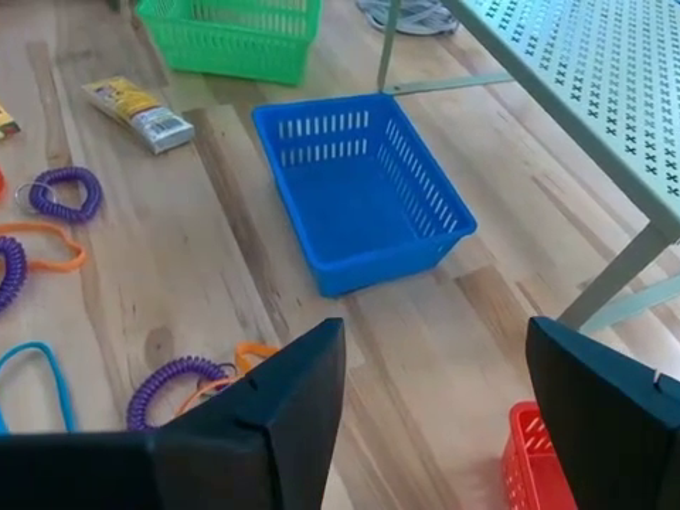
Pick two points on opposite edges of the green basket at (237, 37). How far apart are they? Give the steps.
Actual size ≈ 14.1 cm
Opposite edges: (156, 42), (309, 42)
Apparent size = 309 - 156 = 153 px
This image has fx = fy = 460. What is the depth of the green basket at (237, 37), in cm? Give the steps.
Distance from the camera = focal length × actual size / apparent size = 460 × 14.1 / 153 = 42.4 cm
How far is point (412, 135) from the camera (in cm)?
34.9
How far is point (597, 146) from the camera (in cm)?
24.9
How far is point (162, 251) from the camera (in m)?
0.314
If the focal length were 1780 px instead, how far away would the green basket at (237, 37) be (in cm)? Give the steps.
Distance from the camera = focal length × actual size / apparent size = 1780 × 14.1 / 153 = 164.0 cm
